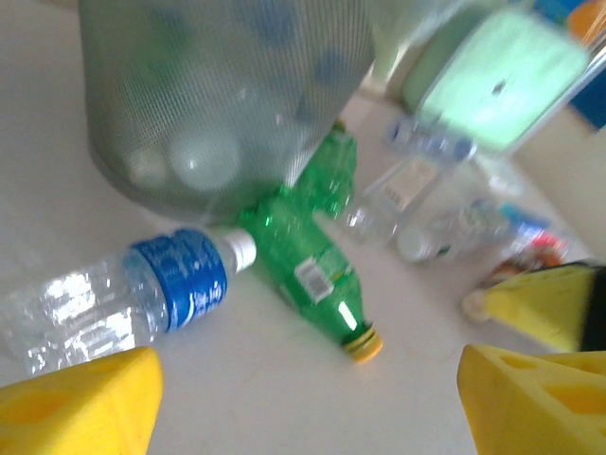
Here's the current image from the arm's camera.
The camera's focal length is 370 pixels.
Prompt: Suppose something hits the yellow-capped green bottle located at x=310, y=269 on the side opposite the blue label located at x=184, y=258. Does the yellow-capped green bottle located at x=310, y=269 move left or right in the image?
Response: left

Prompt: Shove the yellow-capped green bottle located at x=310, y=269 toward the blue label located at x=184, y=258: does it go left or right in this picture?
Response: left

